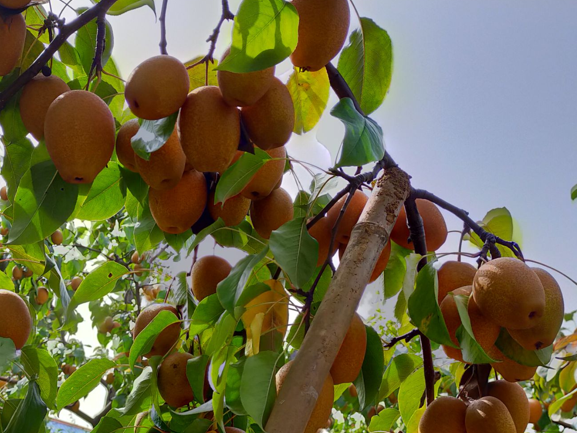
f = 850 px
[INFO] range to the brown pear at (80,135) (cm): 82.1
[INFO] range to the surface at (304,391) (cm): 60.1
[INFO] estimated 3D distance, the brown pear at (80,135) to the surface at (479,305) (cm): 41.0
[INFO] the surface at (32,201) distance to camera (cm): 88.8
[INFO] measured distance the surface at (304,391) to the surface at (32,201) (cm): 41.6
